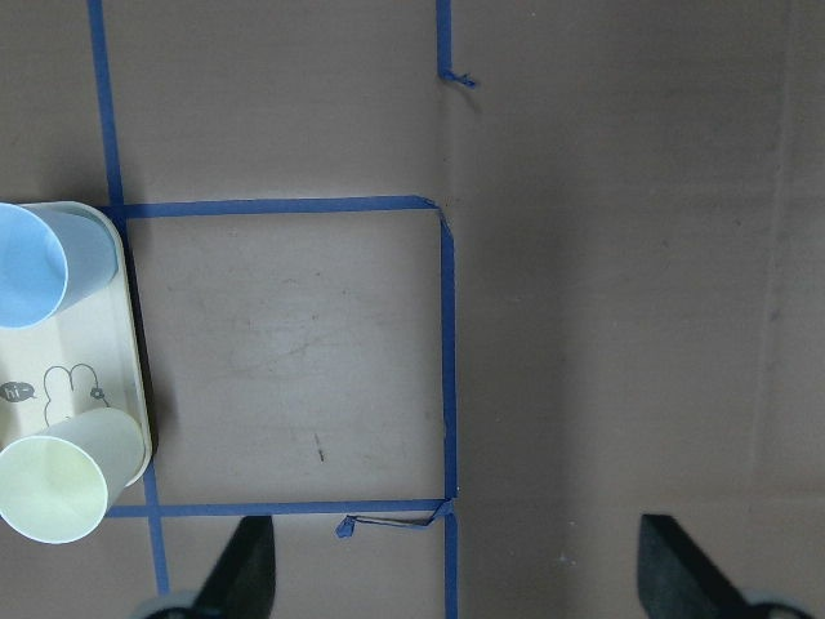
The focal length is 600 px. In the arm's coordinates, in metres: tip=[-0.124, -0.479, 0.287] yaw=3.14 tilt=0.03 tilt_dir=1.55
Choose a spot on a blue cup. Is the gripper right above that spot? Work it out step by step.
Blue cup: at (40, 265)
Going straight down, the gripper lands at: (435, 332)
Error right in the picture ~ -0.286 m
Error up in the picture ~ 0.059 m
Picture right, in the arm's axes = (cos(yaw), sin(yaw)) = (cos(3.14), sin(3.14)) = (-1.000, 0.002)
Picture up, in the arm's axes = (-sin(yaw), cos(yaw)) = (-0.002, -1.000)
Move = error right * picture right + error up * picture up = -0.286 * (-1.000, 0.002) + 0.059 * (-0.002, -1.000) = (0.286, -0.060) m
New position = tip + move = (-0.124, -0.479) + (0.286, -0.060) = (0.162, -0.539) m
Distance to move = sqrt(0.286**2 + (-0.060)**2) = 0.292 m
Lined up (within 0.02 m)? 0.292 >= 0.02, so no
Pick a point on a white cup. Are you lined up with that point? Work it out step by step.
White cup: at (66, 477)
Going straight down, the gripper lands at: (435, 332)
Error right in the picture ~ -0.279 m
Error up in the picture ~ -0.100 m
Picture right, in the arm's axes = (cos(yaw), sin(yaw)) = (cos(3.14), sin(3.14)) = (-1.000, 0.002)
Picture up, in the arm's axes = (-sin(yaw), cos(yaw)) = (-0.002, -1.000)
Move = error right * picture right + error up * picture up = -0.279 * (-1.000, 0.002) + (-0.100) * (-0.002, -1.000) = (0.279, 0.099) m
New position = tip + move = (-0.124, -0.479) + (0.279, 0.099) = (0.155, -0.380) m
Distance to move = sqrt(0.279**2 + 0.099**2) = 0.296 m
Lined up (within 0.02 m)? 0.296 >= 0.02, so no
